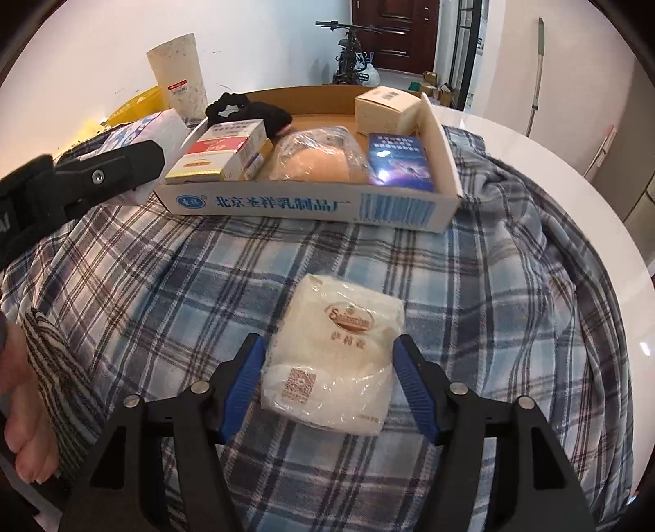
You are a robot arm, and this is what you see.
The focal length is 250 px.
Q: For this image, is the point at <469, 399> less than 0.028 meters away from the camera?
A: no
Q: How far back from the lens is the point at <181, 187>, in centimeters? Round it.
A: roughly 16 centimeters
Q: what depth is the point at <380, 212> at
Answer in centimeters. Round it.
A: roughly 16 centimeters
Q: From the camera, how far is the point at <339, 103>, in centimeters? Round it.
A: roughly 25 centimeters
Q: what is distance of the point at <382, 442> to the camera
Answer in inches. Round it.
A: roughly 4 inches
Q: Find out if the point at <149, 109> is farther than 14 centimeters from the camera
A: yes
